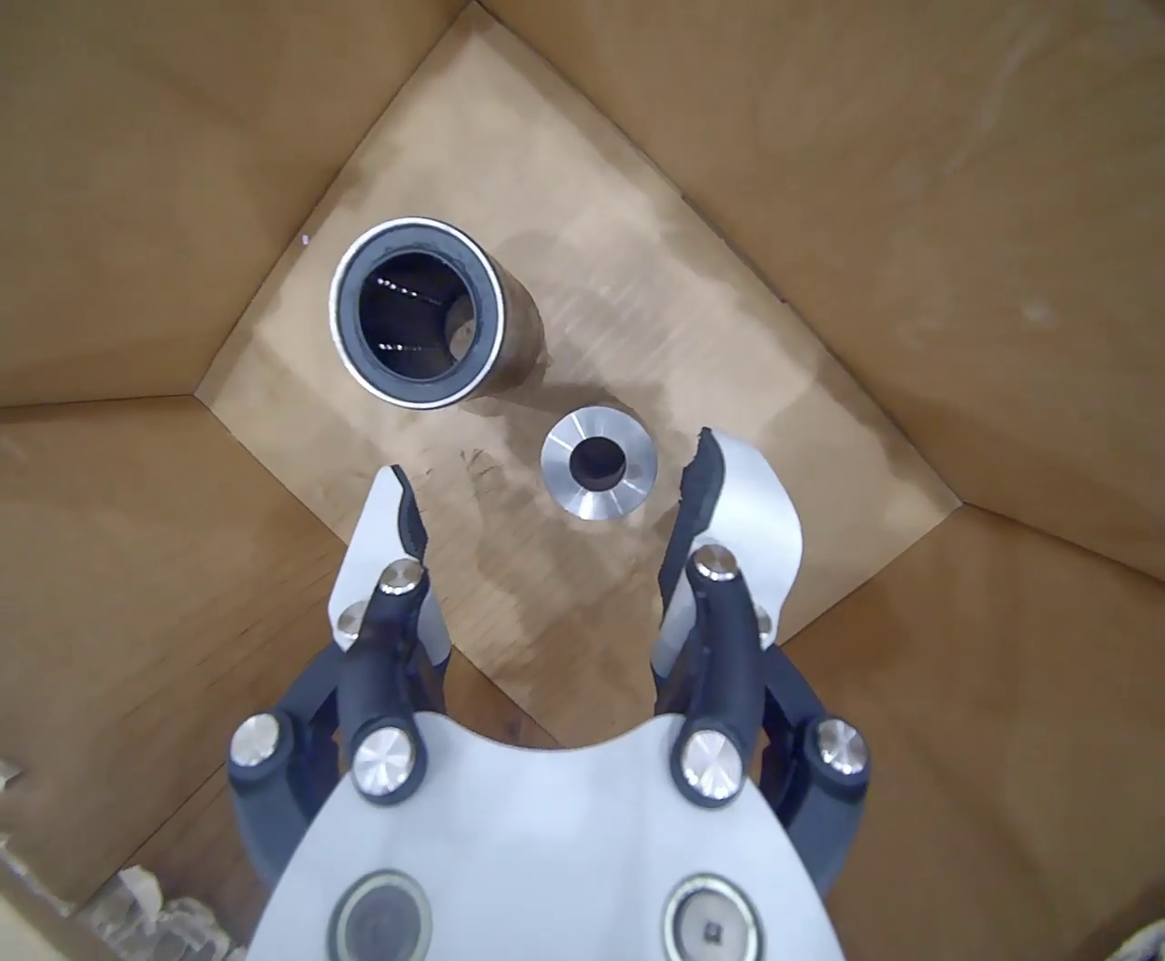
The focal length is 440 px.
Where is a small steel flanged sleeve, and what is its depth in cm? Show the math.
Location: (599, 476)
Opposite edges: (541, 463), (657, 463)
Size in the image = 657 - 541 = 116 px
Physical size ≈ 3.9 cm
Distance = focal length × physical size / size in the image = 440 × 3.9 / 116 = 14.8 cm
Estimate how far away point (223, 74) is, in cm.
11.6
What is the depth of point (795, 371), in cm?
17.2
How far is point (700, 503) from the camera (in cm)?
9.7
